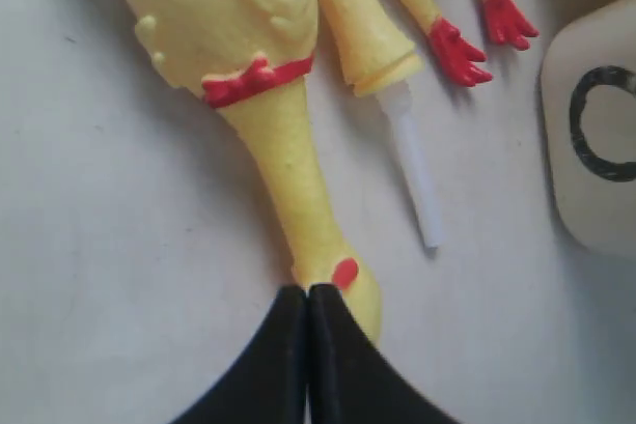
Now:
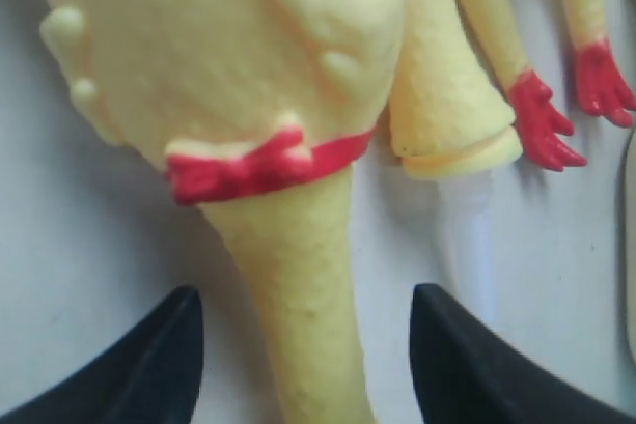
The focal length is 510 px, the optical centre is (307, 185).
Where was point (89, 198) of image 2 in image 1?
[165, 122]
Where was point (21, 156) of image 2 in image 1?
[127, 100]
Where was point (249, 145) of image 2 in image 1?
[241, 70]
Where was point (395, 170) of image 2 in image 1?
[352, 98]
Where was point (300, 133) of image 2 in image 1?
[265, 60]
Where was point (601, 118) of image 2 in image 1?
[515, 48]
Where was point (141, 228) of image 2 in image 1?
[195, 138]
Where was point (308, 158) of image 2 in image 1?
[272, 72]
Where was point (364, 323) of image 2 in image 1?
[341, 195]
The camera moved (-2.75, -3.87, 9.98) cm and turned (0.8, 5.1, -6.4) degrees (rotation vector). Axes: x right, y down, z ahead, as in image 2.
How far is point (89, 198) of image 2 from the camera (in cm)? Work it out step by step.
In image 1: (165, 122)
Lens distortion: small
Without the rotation = (165, 122) rotated by (-0.8, -5.1, 6.4) degrees = (123, 109)
Parallax in y = 109 - 198 = -89 px
Pixels from centre = 109 - 185 = -76 px
Depth = (focal length · move down - pixels from centre · move ahead) / parallax = (510 · (-3.87) - (-76) · 9.98) / (-89) = (-1973.7 - (-758.48)) / (-89) = -1215.22 / (-89) = 13.7 cm
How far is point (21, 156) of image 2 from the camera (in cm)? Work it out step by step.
In image 1: (127, 100)
Lens distortion: small
Without the rotation = (127, 100) rotated by (-0.8, -5.1, 6.4) degrees = (86, 82)
Parallax in y = 82 - 156 = -74 px
Pixels from centre = 82 - 185 = -103 px
Depth = (focal length · move down - pixels from centre · move ahead) / parallax = (510 · (-3.87) - (-103) · 9.98) / (-74) = (-1973.7 - (-1027.94)) / (-74) = -945.76 / (-74) = 12.8 cm
